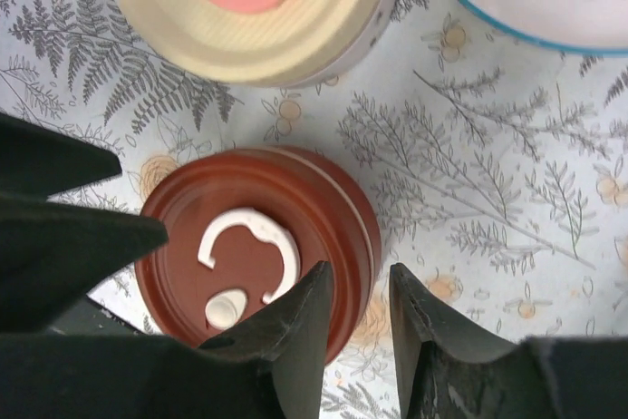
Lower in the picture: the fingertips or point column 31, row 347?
Point column 31, row 347

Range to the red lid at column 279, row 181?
Approx. 16.2 cm

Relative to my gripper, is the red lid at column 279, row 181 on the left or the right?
Left

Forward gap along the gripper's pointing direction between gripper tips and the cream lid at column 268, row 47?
Approx. 6.6 cm

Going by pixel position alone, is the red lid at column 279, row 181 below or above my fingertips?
Above

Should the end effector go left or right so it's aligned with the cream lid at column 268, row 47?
Left

